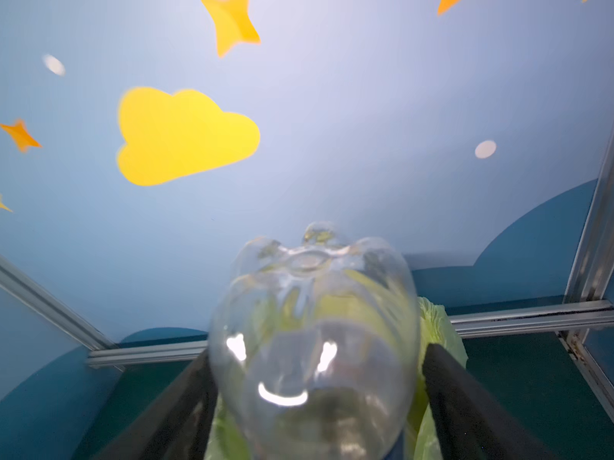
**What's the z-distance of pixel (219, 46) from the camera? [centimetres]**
30.5 centimetres.

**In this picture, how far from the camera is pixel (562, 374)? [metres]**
0.454 metres.

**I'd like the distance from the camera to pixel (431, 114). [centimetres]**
31.8 centimetres.

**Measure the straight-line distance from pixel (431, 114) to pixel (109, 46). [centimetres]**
41.7 centimetres.

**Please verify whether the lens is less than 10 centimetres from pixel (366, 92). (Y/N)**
N.

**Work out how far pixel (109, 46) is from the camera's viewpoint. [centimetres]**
32.2 centimetres.

